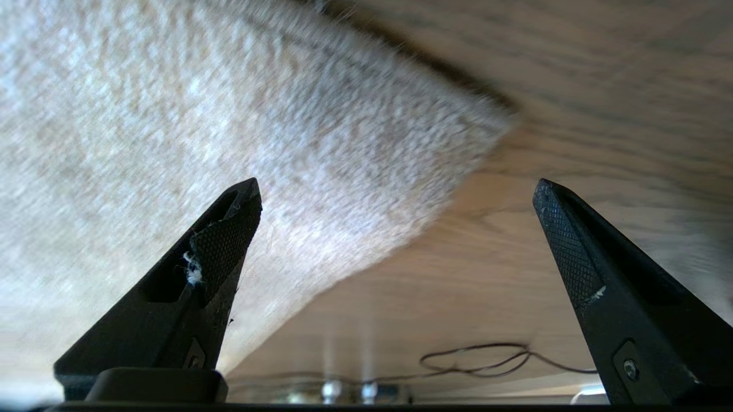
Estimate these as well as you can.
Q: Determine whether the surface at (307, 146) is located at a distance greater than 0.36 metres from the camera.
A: nope
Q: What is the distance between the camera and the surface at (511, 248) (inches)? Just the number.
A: 12.9
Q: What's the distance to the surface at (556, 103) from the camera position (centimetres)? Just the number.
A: 18.6
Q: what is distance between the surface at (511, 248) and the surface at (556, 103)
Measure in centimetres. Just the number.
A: 17.0
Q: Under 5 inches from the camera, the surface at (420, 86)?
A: nope
